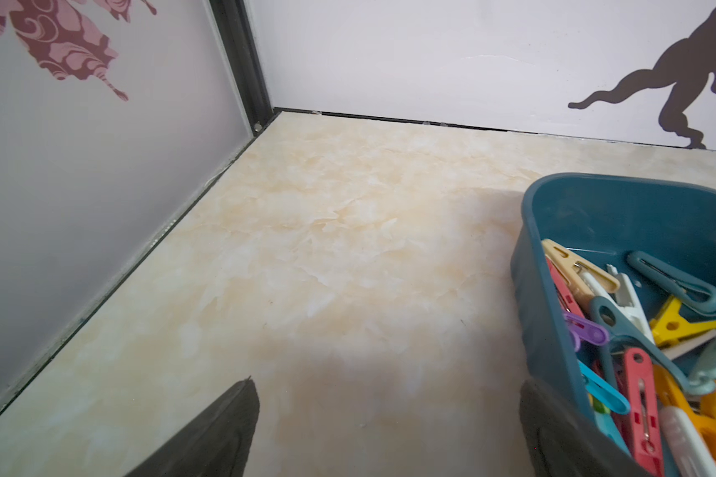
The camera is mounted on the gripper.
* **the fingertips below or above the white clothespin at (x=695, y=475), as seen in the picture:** above
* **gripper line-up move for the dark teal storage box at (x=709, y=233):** 228 mm right, then 6 mm up
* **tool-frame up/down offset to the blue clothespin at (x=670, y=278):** 28 mm down
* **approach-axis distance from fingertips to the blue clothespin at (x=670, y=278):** 110 mm
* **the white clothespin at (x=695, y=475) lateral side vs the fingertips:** right
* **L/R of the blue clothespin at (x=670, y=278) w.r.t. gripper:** right
